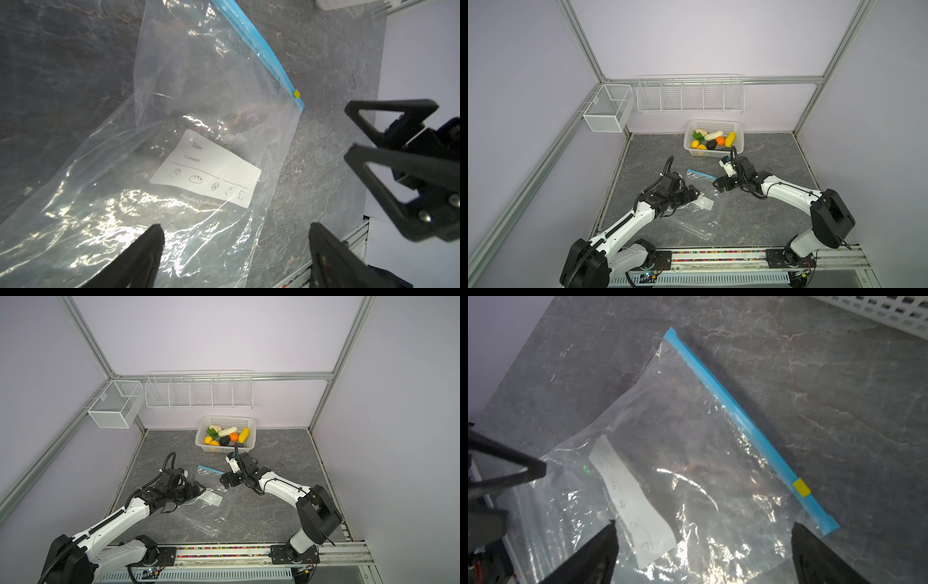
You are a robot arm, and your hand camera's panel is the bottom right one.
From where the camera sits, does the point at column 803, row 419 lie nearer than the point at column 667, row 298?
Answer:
Yes
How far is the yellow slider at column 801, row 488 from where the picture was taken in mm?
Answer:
161
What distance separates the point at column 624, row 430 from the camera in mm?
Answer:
265
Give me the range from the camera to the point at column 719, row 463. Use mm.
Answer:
205
